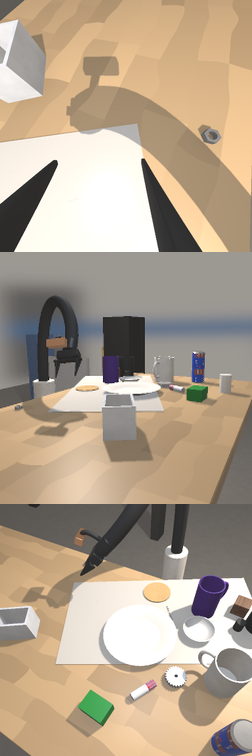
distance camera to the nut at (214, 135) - 17.7cm
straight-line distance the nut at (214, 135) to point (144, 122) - 10.2cm
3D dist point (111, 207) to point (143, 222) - 4.3cm
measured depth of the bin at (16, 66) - 17.2cm
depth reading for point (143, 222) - 14.7cm
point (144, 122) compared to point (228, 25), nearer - Point (144, 122)
